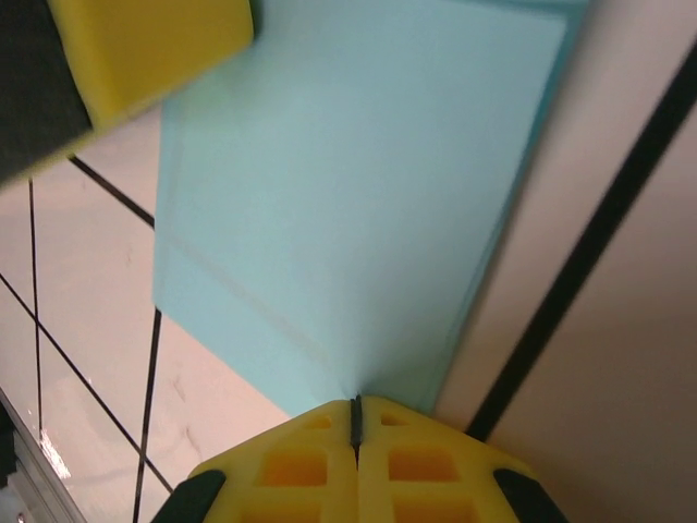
- axial distance tip to the blue paper at (342, 163): 0.02 m
- fingertip line-up move for the blue paper at (342, 163): 0.00 m left and 0.05 m up
